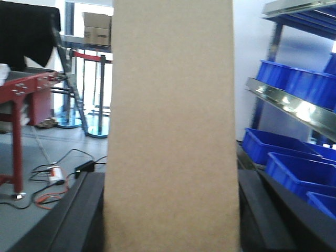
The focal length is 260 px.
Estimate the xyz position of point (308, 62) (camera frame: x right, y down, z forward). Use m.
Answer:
(1.056, -0.416, 1.991)

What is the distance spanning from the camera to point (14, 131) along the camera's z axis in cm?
155.4

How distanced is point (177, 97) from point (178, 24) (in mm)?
27

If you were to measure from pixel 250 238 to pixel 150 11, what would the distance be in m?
0.084

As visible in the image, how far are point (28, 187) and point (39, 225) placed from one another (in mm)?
2004

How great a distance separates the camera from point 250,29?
2.019 metres

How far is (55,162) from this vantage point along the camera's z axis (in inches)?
84.31

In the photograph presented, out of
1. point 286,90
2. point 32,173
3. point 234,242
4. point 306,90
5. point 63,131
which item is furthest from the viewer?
point 63,131

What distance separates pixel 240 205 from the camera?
0.090 meters

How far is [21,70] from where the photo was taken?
1.803 m

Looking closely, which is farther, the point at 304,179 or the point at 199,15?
the point at 304,179

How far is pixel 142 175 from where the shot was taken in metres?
0.087

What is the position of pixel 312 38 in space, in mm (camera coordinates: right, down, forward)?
(1065, -587, 1949)

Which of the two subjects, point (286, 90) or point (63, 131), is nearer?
point (286, 90)

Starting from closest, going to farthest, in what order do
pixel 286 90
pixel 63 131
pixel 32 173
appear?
1. pixel 286 90
2. pixel 32 173
3. pixel 63 131

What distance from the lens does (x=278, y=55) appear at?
6.573 feet

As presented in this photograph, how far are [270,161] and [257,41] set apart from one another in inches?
37.79

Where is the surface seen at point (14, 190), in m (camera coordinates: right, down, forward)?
(-0.976, 0.460, 1.648)

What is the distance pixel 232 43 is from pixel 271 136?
6.770 ft

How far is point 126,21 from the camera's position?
96mm

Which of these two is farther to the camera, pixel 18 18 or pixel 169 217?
pixel 18 18

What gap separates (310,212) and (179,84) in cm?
5.6

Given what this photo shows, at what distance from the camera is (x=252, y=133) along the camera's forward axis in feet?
6.391
